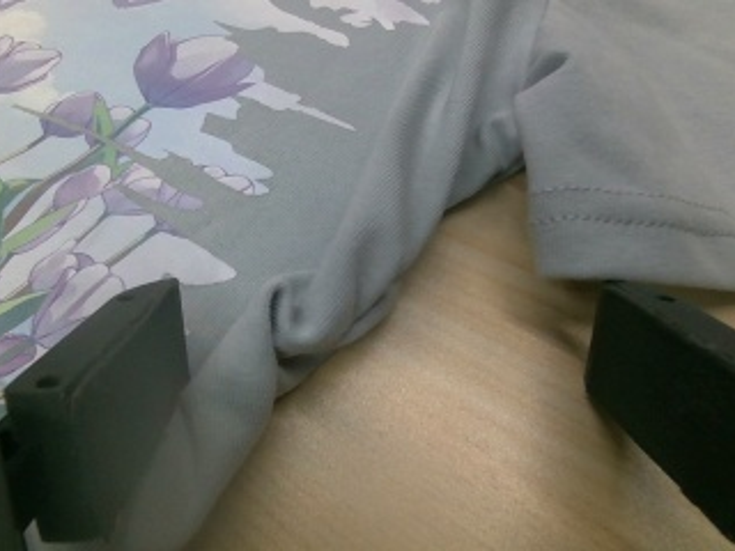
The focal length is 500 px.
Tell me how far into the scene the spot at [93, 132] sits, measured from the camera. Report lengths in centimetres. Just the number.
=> 12.8
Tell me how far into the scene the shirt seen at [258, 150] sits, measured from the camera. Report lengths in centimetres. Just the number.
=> 12.7
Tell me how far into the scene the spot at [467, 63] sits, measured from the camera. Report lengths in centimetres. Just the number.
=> 11.4
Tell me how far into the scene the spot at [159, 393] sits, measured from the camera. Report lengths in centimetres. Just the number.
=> 7.7
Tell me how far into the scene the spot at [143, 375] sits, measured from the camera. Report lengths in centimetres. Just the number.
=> 7.2
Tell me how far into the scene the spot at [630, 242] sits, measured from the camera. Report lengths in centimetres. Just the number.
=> 9.2
